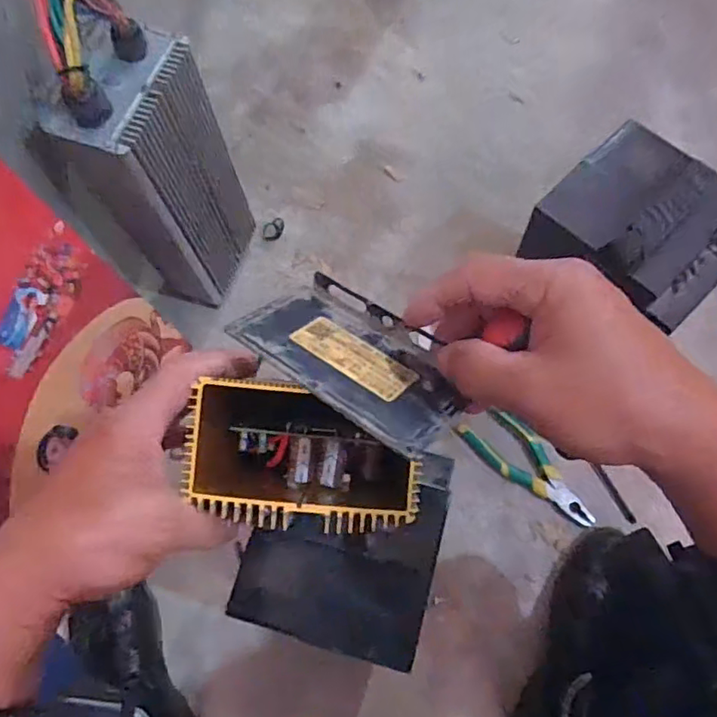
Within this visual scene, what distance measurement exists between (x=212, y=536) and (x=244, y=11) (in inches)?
33.43

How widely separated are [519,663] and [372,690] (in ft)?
0.580

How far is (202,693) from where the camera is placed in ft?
2.209

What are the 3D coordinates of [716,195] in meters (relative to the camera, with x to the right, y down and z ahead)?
(0.334, -0.152, 0.540)

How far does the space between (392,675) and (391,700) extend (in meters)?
0.026

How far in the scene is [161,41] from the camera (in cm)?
53.0

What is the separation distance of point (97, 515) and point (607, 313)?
0.787 ft

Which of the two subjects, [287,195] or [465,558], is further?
[287,195]

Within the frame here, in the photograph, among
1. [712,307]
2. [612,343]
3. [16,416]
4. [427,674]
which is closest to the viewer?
[612,343]

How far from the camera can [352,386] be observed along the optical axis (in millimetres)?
279

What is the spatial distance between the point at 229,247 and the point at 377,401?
531 mm

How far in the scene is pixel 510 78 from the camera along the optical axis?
92.7cm

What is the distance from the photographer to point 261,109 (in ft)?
2.909

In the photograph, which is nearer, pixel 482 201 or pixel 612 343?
pixel 612 343

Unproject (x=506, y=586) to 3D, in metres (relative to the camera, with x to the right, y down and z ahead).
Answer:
(0.181, 0.279, 0.708)

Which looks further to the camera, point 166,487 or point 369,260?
point 369,260

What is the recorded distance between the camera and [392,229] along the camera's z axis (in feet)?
2.735

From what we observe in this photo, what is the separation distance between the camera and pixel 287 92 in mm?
893

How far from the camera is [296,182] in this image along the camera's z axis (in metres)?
0.860

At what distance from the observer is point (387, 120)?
35.18 inches

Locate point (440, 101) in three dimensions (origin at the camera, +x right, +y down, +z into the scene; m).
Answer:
(0.129, -0.405, 0.911)

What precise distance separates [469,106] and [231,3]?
389 millimetres

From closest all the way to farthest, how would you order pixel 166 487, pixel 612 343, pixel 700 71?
pixel 612 343, pixel 166 487, pixel 700 71
